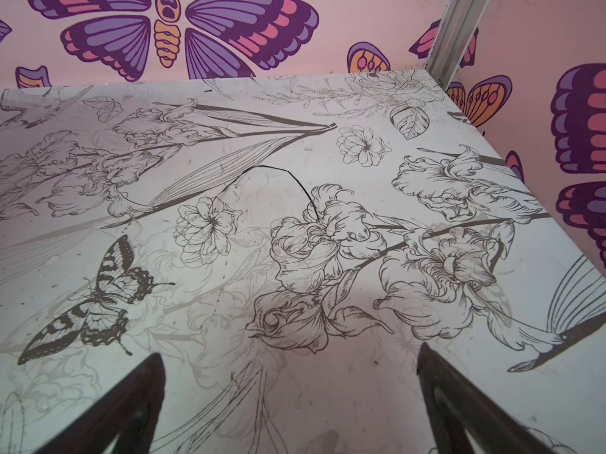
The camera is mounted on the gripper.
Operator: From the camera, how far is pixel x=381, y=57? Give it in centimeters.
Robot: 40.2 centimeters
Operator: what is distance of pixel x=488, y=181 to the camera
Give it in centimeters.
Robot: 25.4 centimeters
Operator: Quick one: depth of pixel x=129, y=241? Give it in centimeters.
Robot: 19.7 centimeters
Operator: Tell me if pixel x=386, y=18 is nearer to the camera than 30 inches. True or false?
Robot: true
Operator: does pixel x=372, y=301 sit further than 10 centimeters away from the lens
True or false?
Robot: true
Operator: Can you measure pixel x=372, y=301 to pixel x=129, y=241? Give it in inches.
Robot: 7.5 inches
